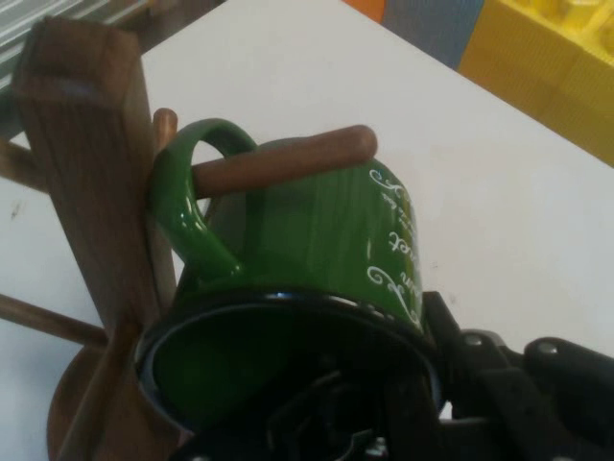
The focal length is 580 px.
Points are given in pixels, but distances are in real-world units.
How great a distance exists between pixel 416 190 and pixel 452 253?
0.214 ft

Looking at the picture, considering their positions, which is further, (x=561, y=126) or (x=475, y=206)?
(x=561, y=126)

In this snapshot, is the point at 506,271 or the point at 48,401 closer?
the point at 48,401

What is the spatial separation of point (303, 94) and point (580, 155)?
267mm

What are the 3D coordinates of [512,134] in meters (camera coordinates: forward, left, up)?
(0.554, -0.194, 0.090)

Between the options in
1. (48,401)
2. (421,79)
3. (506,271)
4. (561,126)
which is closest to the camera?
(48,401)

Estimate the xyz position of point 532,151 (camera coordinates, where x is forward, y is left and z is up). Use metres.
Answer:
(0.546, -0.210, 0.073)

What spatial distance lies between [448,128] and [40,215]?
364mm

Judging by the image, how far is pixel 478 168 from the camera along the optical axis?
0.529 meters

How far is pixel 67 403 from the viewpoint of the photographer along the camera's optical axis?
1.227 ft

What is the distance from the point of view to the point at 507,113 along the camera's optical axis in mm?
567

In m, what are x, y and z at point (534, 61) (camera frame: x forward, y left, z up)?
(0.842, -0.326, 0.241)

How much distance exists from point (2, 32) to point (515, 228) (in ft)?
1.841

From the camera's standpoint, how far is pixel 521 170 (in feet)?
1.749

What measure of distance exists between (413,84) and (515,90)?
1.262ft

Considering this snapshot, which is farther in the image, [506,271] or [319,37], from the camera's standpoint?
[319,37]

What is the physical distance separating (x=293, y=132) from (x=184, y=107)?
101 millimetres

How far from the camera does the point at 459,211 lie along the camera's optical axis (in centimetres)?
50.3

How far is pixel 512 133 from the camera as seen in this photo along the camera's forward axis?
55.5 cm

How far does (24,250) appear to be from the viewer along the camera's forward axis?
1.454 ft

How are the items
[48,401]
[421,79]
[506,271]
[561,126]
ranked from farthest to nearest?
[561,126]
[421,79]
[506,271]
[48,401]

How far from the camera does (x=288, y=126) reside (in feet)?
1.744

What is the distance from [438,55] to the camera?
933 millimetres
